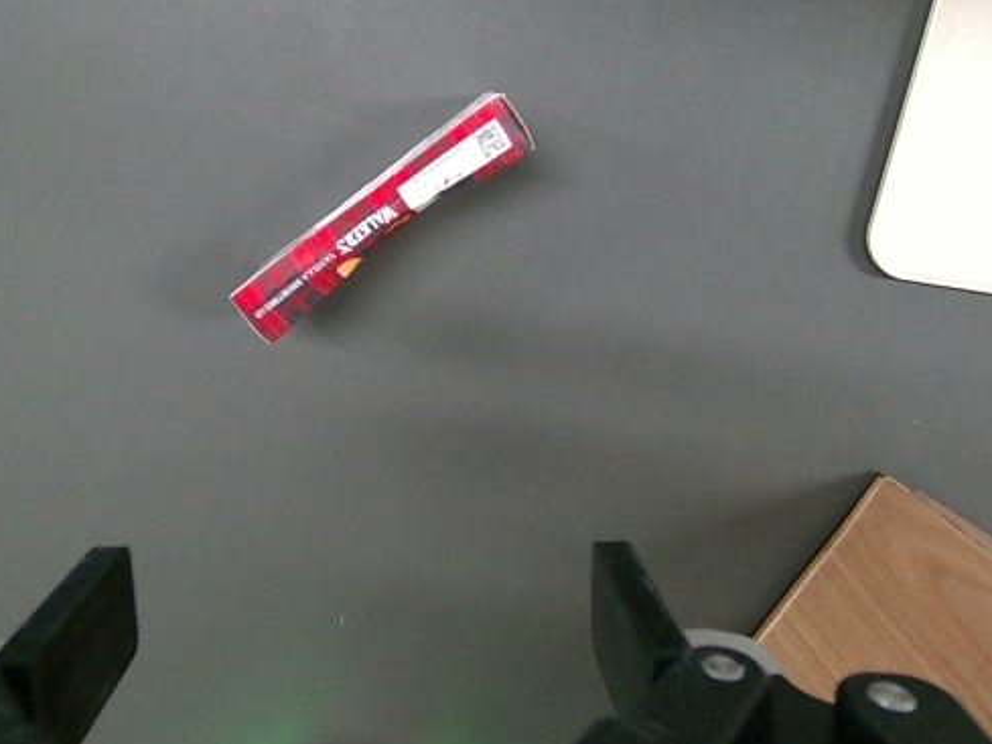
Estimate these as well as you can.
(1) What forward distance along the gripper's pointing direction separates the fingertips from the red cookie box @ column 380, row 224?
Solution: 0.326 m
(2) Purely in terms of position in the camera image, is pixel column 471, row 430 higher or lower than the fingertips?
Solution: higher
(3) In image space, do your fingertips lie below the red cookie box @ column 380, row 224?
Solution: yes
